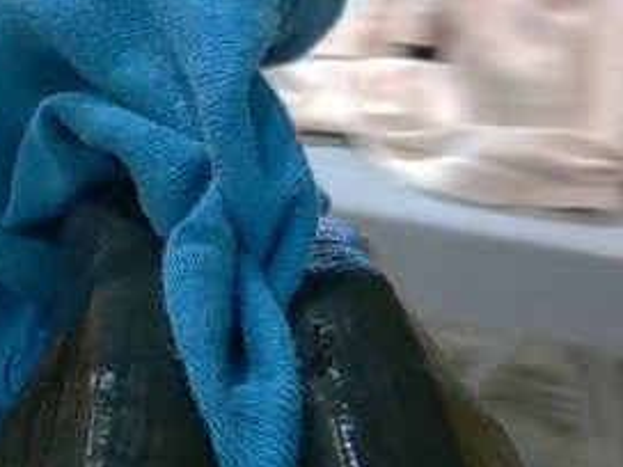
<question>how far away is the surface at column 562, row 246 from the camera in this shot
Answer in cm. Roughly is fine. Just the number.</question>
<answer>36</answer>
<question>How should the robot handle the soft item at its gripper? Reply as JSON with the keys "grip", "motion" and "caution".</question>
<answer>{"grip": "firm pinch on a gathered fold", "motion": "slow and smooth", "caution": "keep loose folds from snagging on nearby things"}</answer>
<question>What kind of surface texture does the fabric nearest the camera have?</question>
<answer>It has a fine, ribbed, slightly fuzzy texture.</answer>
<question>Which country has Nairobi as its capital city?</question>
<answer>Kenya</answer>
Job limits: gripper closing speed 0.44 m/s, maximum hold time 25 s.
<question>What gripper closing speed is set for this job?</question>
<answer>The gripper closing speed is set to 0.44 m/s.</answer>
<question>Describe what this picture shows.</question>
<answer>A crumpled blue cloth is held at a pair of dark, shiny gripper fingers, with a blurry background of pale pinkish material and a grey-white surface.</answer>
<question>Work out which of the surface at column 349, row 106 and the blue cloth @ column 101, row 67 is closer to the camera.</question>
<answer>blue cloth @ column 101, row 67</answer>
